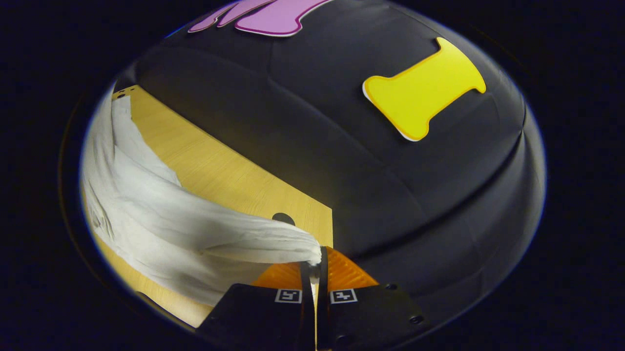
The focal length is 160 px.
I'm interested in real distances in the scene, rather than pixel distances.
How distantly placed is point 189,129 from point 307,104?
32.4cm

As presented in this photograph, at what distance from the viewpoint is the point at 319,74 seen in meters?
0.199

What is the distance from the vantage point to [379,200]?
39.1 cm

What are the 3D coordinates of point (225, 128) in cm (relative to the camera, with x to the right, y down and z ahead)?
(-21.2, -14.0, 31.7)

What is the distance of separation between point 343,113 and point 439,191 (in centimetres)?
33.7

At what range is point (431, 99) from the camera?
177 millimetres

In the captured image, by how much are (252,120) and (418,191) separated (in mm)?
441

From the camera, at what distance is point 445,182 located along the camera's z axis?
292mm

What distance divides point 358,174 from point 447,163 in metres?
0.221

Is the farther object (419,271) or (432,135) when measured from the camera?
(419,271)

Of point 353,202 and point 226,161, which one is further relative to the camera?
point 353,202

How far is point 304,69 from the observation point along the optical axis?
19.4 cm

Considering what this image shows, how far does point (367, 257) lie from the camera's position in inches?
17.44

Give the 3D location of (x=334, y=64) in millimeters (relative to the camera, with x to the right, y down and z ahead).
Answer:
(32, -204, 178)

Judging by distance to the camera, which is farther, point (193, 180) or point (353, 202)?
point (353, 202)

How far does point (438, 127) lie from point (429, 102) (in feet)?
0.194

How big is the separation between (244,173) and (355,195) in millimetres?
288

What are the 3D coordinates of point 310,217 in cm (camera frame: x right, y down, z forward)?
(-0.7, 10.9, 38.7)

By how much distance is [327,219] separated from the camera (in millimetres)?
427

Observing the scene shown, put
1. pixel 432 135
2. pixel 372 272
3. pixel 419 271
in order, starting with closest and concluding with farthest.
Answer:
pixel 432 135 → pixel 419 271 → pixel 372 272

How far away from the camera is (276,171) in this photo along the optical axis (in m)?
0.397

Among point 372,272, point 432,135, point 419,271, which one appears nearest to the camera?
point 432,135

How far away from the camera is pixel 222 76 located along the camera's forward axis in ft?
0.697
